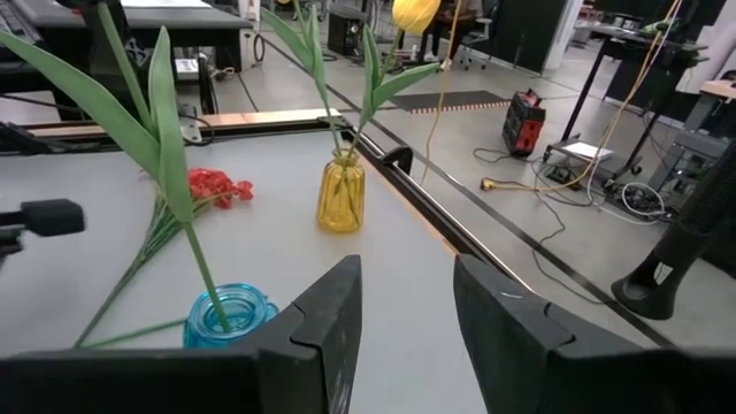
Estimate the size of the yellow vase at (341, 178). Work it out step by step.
Real size: about 11.3 cm
Edges: (338, 232), (344, 149)
Size in the image = sqrt((344 - 338)^2 + (232 - 149)^2) = 83 px
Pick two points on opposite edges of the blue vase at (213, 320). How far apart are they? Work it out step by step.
Real size: about 6.1 cm
Edges: (183, 340), (260, 291)
Size in the image = sqrt((260 - 183)^2 + (340 - 291)^2) = 91 px
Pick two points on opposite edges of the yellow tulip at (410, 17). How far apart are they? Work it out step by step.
Real size: about 3.5 cm
Edges: (392, 17), (434, 17)
Size in the image = 434 - 392 = 42 px
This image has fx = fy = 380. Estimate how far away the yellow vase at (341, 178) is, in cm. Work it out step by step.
Distance from the camera = focal length * real size / size in the image = 380 * 11.3 / 83 = 51.7 cm
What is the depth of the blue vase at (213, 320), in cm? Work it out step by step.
Distance from the camera = focal length * real size / size in the image = 380 * 6.1 / 91 = 25.5 cm
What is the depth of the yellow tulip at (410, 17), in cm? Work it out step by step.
Distance from the camera = focal length * real size / size in the image = 380 * 3.5 / 42 = 31.7 cm
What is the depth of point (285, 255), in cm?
47.1
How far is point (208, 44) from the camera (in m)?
1.06
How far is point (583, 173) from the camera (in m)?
3.18
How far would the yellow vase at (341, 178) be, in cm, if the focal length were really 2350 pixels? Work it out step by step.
Distance from the camera = focal length * real size / size in the image = 2350 * 11.3 / 83 = 319.9 cm
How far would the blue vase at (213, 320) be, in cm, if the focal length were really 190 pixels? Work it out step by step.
Distance from the camera = focal length * real size / size in the image = 190 * 6.1 / 91 = 12.7 cm
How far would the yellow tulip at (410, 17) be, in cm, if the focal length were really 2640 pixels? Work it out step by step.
Distance from the camera = focal length * real size / size in the image = 2640 * 3.5 / 42 = 220.0 cm
